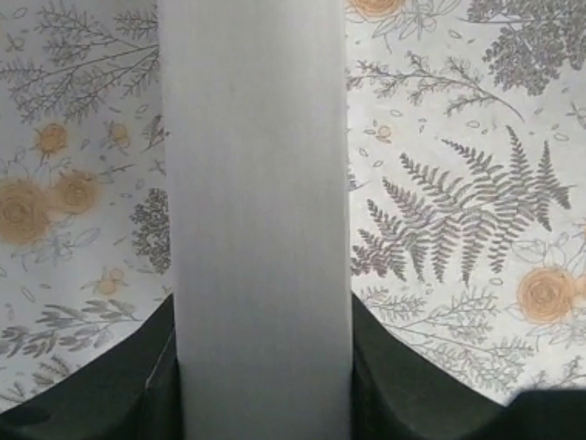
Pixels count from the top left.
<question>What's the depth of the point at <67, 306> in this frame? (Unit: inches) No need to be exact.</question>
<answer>18</answer>
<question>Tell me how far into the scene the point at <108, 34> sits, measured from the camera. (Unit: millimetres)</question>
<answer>423</answer>
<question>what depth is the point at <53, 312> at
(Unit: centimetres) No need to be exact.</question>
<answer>46</answer>
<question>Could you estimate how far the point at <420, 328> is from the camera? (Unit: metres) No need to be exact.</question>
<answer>0.46</answer>
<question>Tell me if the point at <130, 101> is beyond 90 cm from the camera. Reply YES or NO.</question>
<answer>NO</answer>
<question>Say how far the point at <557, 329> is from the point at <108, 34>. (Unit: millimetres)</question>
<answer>364</answer>
